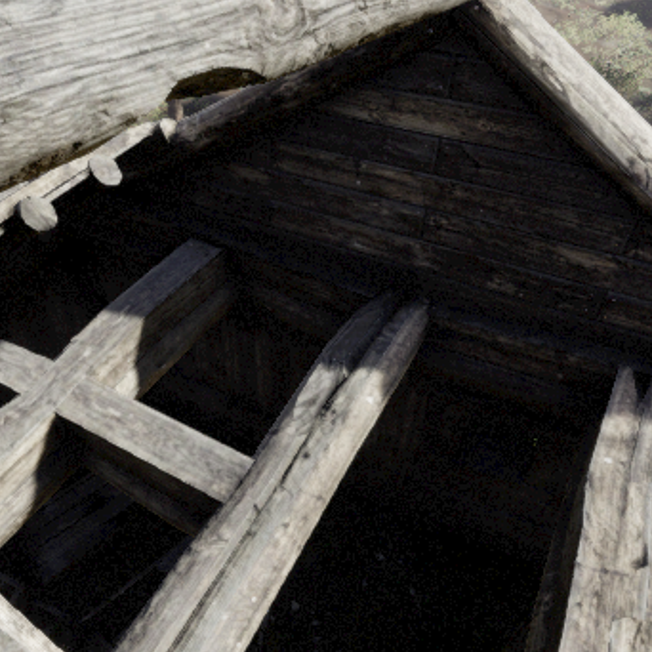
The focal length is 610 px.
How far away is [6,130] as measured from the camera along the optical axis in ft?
4.32

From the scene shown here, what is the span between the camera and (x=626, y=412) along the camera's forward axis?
468 cm

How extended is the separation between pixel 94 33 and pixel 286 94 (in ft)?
12.0

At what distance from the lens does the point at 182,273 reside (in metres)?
5.67

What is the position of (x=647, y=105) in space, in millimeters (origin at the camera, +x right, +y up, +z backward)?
(7957, 5546, -16117)

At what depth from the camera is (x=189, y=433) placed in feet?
14.3

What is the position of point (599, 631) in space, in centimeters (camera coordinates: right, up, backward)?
(146, -166, -349)

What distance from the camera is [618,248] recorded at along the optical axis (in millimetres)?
4744

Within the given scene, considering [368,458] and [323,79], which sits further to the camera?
[368,458]

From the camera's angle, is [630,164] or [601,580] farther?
[630,164]

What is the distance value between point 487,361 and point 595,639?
259 cm

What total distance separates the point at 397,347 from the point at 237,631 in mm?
2556

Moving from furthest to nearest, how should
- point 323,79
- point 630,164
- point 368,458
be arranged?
point 368,458 > point 323,79 > point 630,164

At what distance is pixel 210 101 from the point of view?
47.6 feet

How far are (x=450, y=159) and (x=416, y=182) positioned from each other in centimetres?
34

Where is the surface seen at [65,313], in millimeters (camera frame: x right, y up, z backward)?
(-3575, 171, -8006)

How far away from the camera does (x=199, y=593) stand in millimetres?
3508

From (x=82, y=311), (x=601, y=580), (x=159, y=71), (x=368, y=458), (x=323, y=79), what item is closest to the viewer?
(x=159, y=71)

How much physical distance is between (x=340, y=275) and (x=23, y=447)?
316 centimetres

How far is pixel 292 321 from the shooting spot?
641 cm

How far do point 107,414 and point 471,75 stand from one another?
11.9ft

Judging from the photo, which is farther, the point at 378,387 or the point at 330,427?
the point at 378,387

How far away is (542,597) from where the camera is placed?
4086 mm
